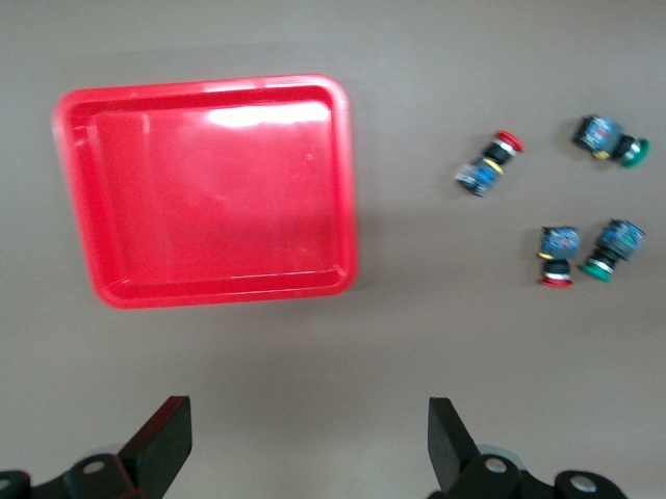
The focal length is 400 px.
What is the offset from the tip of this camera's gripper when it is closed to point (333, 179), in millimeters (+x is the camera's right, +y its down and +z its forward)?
(7, -155, 338)

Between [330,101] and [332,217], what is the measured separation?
14.0 centimetres

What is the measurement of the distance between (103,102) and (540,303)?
60.4cm

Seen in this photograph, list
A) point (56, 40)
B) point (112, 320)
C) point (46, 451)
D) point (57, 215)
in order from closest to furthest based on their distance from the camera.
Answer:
point (56, 40) < point (57, 215) < point (112, 320) < point (46, 451)

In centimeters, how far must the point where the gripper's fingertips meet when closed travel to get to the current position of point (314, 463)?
51.1

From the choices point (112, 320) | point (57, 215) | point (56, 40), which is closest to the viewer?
point (56, 40)

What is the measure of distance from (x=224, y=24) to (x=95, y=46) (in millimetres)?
151

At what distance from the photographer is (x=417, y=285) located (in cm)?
54.2

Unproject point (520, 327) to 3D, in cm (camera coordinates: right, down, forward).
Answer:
(25.9, 10.4, 56.3)

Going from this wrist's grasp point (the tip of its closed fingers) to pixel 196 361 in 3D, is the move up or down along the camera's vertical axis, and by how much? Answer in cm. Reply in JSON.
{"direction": "down", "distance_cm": 8.7}

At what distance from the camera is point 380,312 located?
1.805 ft

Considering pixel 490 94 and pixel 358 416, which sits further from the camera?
pixel 358 416

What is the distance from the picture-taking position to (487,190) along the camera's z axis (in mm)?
514

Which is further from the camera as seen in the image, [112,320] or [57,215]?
[112,320]

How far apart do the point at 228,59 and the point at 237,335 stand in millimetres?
348

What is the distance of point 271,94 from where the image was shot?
0.463 meters

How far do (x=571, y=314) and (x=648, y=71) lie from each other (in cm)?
31.9

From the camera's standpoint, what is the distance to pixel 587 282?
55.0 cm

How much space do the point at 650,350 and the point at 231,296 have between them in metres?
0.598

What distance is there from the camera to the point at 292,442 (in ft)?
1.955

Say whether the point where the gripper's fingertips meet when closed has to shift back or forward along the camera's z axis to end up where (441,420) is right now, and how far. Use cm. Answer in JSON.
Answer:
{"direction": "back", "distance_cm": 3.4}

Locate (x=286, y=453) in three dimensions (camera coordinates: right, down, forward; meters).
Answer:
(-0.074, 0.299, 0.601)

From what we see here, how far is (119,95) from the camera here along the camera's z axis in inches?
17.53

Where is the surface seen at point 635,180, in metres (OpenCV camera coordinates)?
(0.388, -0.096, 0.518)

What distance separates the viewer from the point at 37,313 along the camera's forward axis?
0.534 metres

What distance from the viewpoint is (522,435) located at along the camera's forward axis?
1.990 feet

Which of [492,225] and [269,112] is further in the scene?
[492,225]
